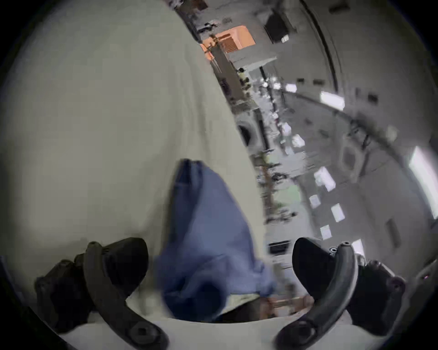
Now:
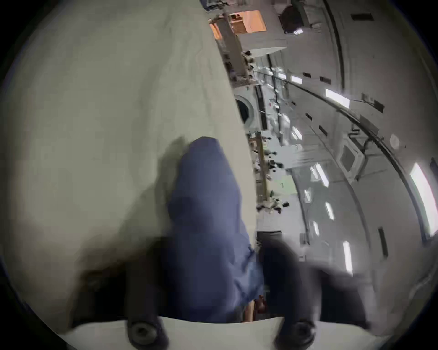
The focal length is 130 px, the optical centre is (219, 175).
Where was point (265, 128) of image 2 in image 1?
[268, 147]
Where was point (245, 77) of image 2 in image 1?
[244, 99]
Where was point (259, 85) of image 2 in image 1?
[258, 107]
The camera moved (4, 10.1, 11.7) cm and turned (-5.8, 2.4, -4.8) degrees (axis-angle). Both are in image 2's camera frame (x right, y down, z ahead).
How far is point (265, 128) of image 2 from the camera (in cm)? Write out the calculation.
Match in image 1: (268, 147)
Lens distortion: too large to triangulate
Depth ≈ 143.0 cm
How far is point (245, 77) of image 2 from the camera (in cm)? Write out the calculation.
Match in image 1: (244, 99)
Lens distortion: too large to triangulate
Depth ≈ 111.4 cm
